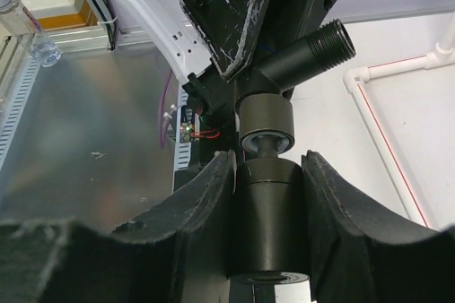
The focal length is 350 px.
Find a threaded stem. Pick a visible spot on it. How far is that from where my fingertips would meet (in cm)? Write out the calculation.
Where the fingertips would meet: pixel (270, 160), depth ≈ 14.9 cm
Threaded stem: pixel (331, 47), depth ≈ 15.4 cm
Ahead = object depth − fingertip depth = 15.4 − 14.9 = 0.5 cm
Right of the fingertips ≈ 2.7 cm
Down from the fingertips ≈ -4.9 cm
Total distance = √(ahead² + right² + down²) = √(0.5² + 2.7² + (-4.9)²) = 5.6 cm
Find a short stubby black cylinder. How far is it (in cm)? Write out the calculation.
Position in the image: (269, 248)
Opposite edges: (233, 220), (306, 220)
Size in pixels = 306 − 233 = 73 px
Actual size ≈ 2.5 cm
Distance from the camera = focal length × actual size / size in pixels = 350 × 2.5 / 73 = 12.0 cm
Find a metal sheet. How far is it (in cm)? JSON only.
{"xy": [86, 160], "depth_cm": 65.4}
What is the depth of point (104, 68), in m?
0.790
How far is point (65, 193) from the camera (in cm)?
61.5
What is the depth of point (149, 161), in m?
0.644
